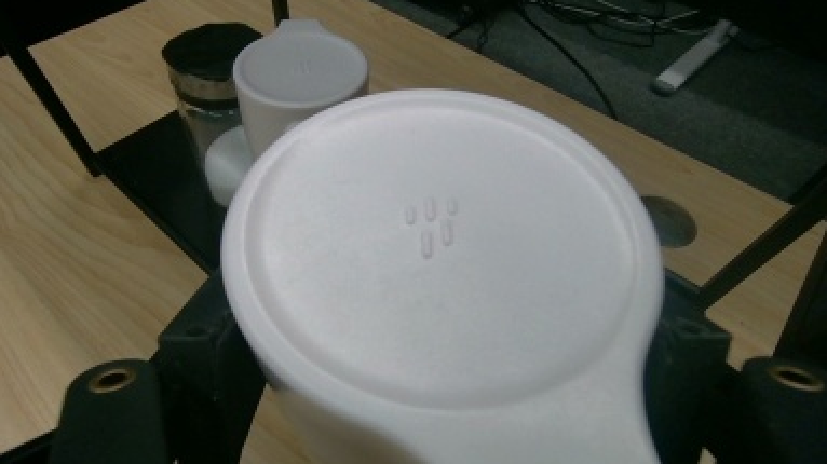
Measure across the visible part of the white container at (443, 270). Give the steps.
Physical span ≈ 6.4 cm
Edges: (229, 297), (659, 297)
Span in pixels = 659 - 229 = 430 px
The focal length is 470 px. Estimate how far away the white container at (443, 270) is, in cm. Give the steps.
Depth = focal length · physical span / span in pixels = 470 · 6.4 / 430 = 7.0 cm
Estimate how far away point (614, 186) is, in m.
0.08
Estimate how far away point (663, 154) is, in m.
0.39
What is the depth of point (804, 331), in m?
0.14
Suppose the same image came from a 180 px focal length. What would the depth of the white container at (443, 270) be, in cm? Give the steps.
Depth = focal length · physical span / span in pixels = 180 · 6.4 / 430 = 2.7 cm
